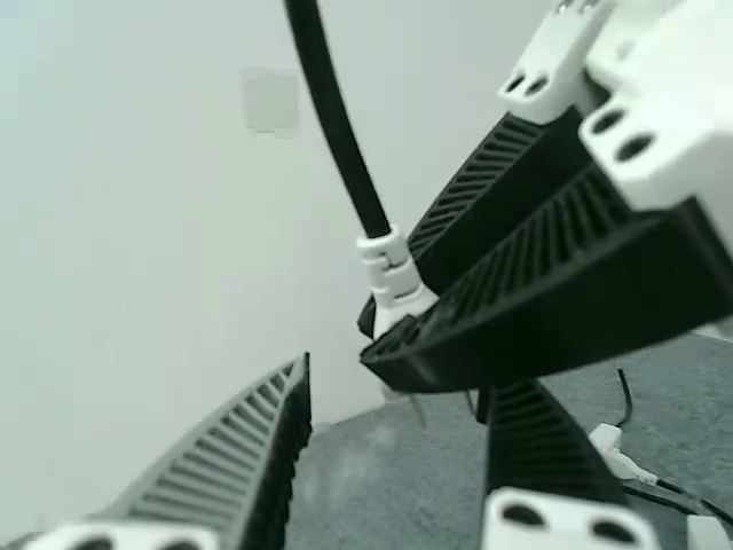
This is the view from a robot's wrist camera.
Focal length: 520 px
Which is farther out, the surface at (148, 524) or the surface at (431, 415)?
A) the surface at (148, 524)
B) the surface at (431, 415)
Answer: B)
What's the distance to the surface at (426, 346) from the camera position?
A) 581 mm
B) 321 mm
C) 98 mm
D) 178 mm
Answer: C)
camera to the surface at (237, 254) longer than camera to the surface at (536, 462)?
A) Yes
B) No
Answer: A)
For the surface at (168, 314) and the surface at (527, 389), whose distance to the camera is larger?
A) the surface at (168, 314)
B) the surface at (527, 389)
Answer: A)
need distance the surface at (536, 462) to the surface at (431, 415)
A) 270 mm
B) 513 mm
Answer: B)
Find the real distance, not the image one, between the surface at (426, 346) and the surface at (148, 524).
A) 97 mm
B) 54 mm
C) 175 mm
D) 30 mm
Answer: B)
